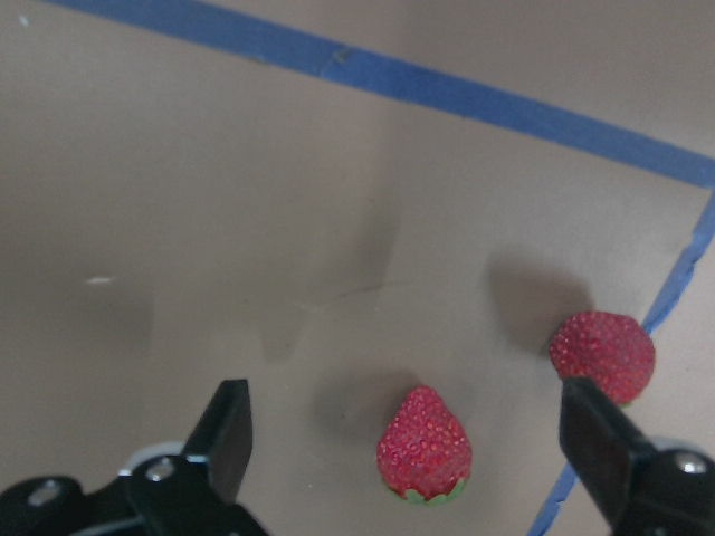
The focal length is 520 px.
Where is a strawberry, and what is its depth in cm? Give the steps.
Location: (422, 447)
Endpoints: (400, 496), (452, 414)
Size in pixels = √((452 − 400)² + (496 − 414)²) = 97 px
Actual size ≈ 3.1 cm
Depth = focal length × actual size ÷ size in pixels = 520 × 3.1 ÷ 97 = 16.6 cm
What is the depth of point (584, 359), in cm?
16.2
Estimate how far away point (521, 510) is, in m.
0.223
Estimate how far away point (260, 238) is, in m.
0.151
